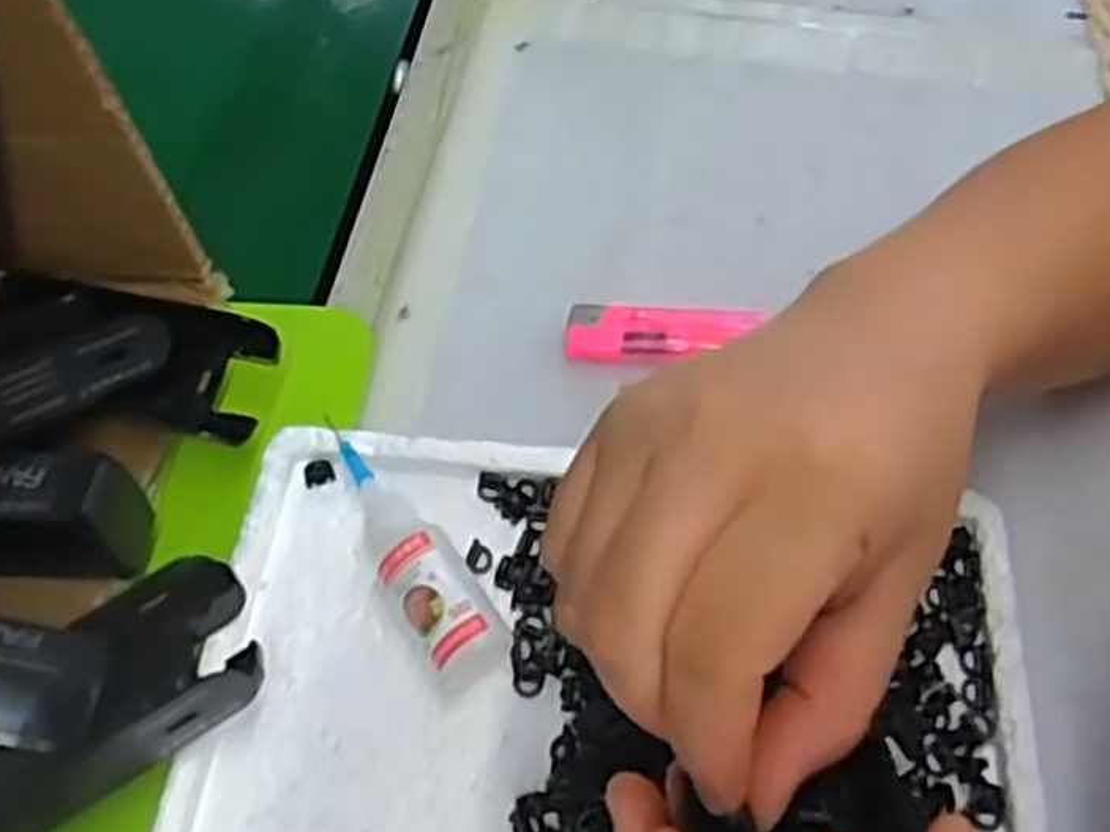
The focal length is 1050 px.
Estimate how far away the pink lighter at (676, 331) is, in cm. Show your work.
Opposite edges: (566, 322), (757, 327)
Actual span ≈ 7.5 cm
Span in pixels = √((757 − 566)² + (327 − 322)²) = 191 px
Depth = focal length × actual span ÷ span in pixels = 1050 × 7.5 ÷ 191 = 41.2 cm
